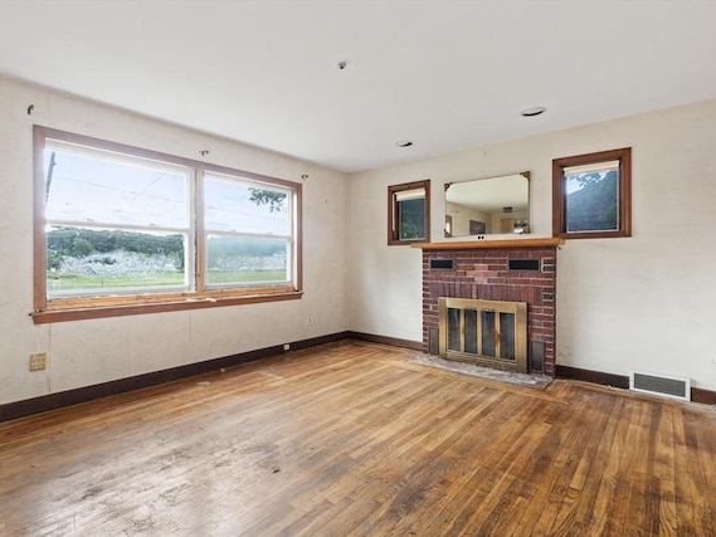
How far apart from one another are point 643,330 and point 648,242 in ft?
2.75

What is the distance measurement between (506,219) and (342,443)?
10.3 ft

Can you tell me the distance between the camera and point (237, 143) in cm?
439

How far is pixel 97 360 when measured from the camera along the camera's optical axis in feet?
10.8

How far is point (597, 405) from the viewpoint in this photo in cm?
314

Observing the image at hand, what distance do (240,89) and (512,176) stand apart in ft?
10.0

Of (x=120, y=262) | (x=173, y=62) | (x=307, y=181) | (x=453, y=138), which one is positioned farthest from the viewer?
(x=307, y=181)

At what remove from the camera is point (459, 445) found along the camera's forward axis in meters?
2.44

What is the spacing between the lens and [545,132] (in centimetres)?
403

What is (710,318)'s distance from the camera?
3.20 m

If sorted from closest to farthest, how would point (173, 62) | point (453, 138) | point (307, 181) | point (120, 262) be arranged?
1. point (173, 62)
2. point (120, 262)
3. point (453, 138)
4. point (307, 181)

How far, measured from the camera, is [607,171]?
373cm

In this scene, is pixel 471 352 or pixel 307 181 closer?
pixel 471 352

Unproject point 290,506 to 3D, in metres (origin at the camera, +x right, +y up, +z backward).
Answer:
(-0.34, -1.19, -1.84)

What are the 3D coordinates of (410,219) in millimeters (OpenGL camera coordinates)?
(760, 704, -5279)

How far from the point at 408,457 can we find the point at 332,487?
0.55 meters

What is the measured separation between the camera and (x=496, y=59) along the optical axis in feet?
8.45

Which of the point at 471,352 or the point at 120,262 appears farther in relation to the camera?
the point at 471,352

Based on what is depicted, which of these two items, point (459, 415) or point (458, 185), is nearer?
point (459, 415)

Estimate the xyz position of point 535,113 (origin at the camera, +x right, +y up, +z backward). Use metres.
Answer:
(1.70, 1.48, -3.52)

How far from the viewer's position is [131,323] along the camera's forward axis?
11.5 feet

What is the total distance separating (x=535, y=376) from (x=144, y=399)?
3826 millimetres

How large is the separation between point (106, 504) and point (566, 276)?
4.22 meters
